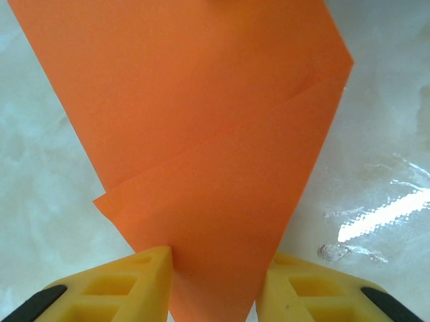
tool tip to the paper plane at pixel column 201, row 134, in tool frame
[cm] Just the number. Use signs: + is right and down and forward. (0, -4, 2)
